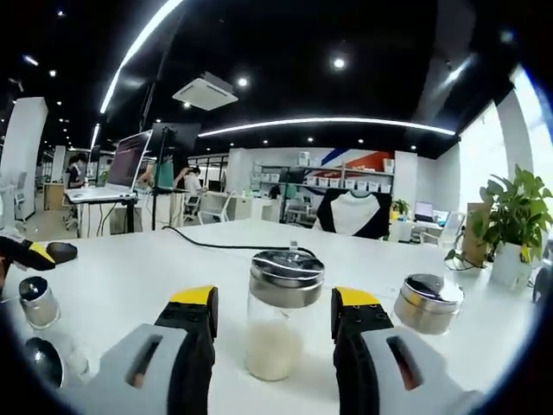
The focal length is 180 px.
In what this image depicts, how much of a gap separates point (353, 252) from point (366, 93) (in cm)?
346.1

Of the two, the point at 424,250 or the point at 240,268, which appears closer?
the point at 240,268

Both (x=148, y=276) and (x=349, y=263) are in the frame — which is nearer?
(x=148, y=276)

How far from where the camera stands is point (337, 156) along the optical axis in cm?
502.0

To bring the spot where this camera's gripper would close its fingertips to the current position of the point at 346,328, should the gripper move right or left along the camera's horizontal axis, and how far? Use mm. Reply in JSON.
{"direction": "right", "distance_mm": 18}

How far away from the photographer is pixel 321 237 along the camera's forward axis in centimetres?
75.4

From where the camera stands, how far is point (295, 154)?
5.43 meters

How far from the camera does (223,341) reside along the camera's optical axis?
6.71 inches

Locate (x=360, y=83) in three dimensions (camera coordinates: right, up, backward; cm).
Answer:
(150.9, 217.1, -239.4)

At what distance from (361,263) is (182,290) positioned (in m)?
0.45

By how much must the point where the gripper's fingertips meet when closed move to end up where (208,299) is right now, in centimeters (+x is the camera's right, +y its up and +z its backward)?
(-4.7, 0.6, 4.3)

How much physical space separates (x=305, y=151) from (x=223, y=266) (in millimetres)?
5407

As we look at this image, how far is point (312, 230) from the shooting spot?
899 mm

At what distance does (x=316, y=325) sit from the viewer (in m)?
0.21

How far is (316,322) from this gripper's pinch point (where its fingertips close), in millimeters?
151

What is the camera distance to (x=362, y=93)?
8.838 feet

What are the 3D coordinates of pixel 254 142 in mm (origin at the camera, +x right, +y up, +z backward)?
(-626, 2008, -5382)

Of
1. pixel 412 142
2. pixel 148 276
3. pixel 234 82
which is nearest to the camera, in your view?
pixel 148 276

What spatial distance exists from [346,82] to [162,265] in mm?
3509

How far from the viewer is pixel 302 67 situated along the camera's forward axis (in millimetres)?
2277

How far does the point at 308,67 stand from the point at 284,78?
0.53m

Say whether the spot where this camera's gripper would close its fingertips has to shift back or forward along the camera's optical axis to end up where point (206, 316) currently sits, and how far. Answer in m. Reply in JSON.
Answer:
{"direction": "back", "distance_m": 0.059}

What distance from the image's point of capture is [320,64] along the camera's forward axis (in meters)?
2.15

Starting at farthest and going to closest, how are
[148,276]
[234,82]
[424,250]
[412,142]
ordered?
[412,142] → [234,82] → [424,250] → [148,276]

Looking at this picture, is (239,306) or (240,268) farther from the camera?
(240,268)

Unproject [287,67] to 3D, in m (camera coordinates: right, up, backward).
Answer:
(0.204, 2.270, -2.312)

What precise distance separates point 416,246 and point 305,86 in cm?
327.4
